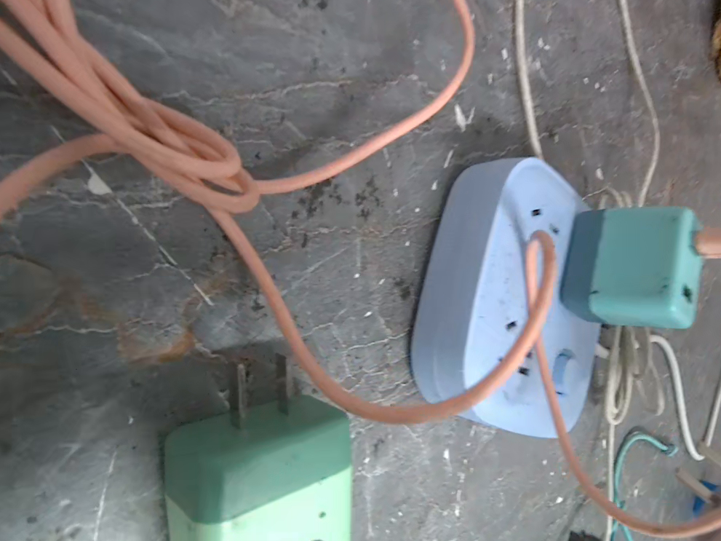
Which sits in front relative to the camera, pixel column 663, row 68 or pixel column 593, row 41?
Answer:
pixel column 593, row 41
From this vantage point, how far off is pixel column 142, row 399, in cm?
Answer:
roughly 12.8 centimeters
Estimate how far from the lens pixel column 638, row 122 is. [cm]
Answer:
roughly 30.1 centimeters
Along the viewing direction, how far away is pixel column 242, row 79, in cm?
Answer:
roughly 14.1 centimeters
Checking: how far is pixel column 176, row 20 from my camera right now, in cm?
Answer:
roughly 13.1 centimeters
